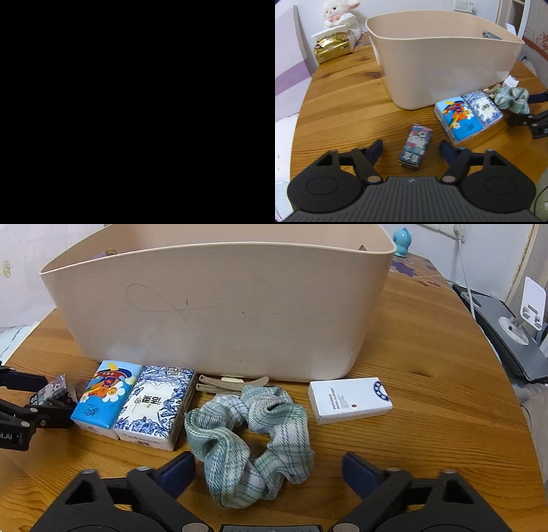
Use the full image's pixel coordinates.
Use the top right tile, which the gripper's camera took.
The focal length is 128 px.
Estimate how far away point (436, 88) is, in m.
0.160
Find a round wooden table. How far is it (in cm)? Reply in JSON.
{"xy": [343, 102], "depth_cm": 21.5}
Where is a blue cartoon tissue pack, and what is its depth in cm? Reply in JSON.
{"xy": [459, 118], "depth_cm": 16.3}
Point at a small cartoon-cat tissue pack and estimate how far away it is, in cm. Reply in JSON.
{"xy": [415, 145], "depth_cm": 14.1}
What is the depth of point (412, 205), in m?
0.042
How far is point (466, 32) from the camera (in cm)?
29.4
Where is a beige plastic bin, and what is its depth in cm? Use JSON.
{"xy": [446, 68], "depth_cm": 13.5}
